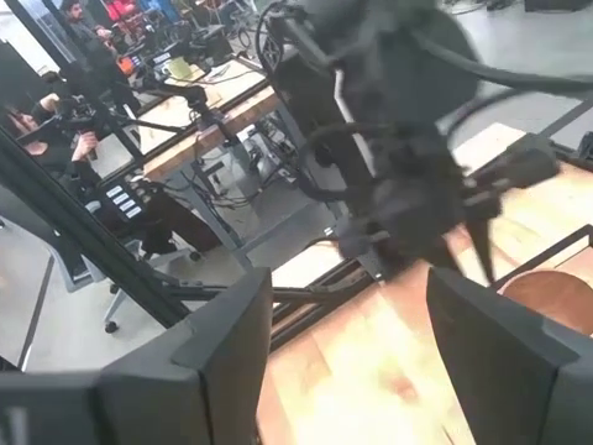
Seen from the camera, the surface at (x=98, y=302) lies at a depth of 295 cm.
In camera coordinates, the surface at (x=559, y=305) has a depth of 40 cm.
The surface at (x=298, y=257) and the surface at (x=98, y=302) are 253 cm apart.
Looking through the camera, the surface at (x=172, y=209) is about 214 cm away.
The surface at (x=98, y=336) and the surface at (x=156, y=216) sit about 107 cm from each other.
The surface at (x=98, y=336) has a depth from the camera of 263 cm.
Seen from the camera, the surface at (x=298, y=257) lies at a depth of 90 cm.
